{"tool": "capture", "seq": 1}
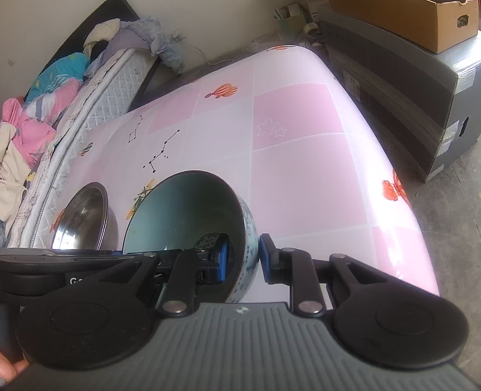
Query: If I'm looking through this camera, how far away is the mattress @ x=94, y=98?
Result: I'd estimate 83.1 centimeters.
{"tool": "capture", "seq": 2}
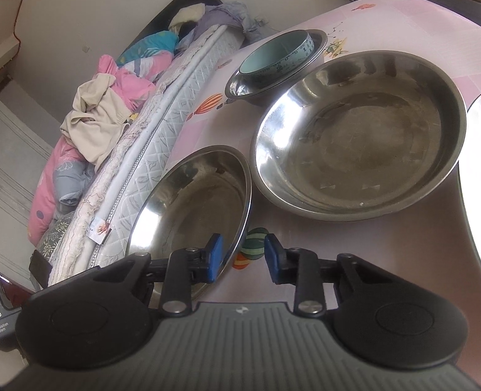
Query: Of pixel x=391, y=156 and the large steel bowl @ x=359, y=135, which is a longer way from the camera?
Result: The large steel bowl @ x=359, y=135 is further.
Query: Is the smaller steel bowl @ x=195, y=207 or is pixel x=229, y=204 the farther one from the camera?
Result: The smaller steel bowl @ x=195, y=207 sits farther back.
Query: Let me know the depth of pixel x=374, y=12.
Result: Its depth is about 28.4 centimeters.
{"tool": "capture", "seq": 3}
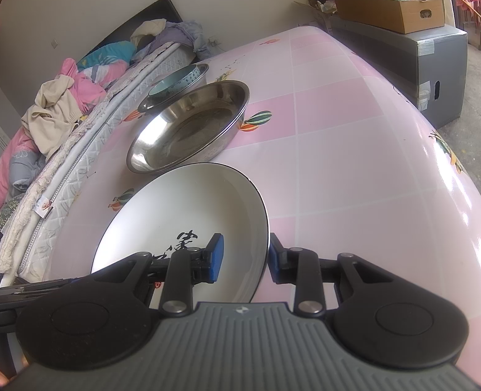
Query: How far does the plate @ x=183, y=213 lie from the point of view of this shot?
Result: That's 19.9 centimeters.
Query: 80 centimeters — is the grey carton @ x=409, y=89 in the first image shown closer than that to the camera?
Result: Yes.
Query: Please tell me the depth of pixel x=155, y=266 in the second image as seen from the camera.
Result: 8.9 centimeters or so.
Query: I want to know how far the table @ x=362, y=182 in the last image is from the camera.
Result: I'd estimate 17.1 centimeters.
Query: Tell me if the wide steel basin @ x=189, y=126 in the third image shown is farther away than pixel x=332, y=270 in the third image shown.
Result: Yes.
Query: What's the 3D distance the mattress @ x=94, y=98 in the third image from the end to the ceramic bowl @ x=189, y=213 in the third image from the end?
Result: My estimate is 101.2 centimeters.
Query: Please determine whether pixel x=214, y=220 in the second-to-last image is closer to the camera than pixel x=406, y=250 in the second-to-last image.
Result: No.
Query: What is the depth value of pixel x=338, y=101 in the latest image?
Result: About 24.6 centimeters.
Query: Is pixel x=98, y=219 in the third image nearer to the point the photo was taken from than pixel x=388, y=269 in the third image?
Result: No.
